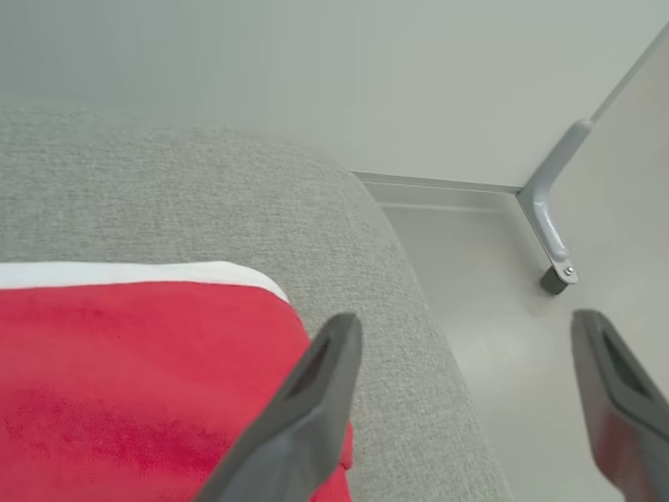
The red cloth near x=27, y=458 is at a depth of 0.147m.
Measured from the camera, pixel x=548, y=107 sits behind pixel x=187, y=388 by 0.597m.
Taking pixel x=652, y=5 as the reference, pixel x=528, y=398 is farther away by 0.106m.
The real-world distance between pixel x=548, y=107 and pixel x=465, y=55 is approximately 0.186m.
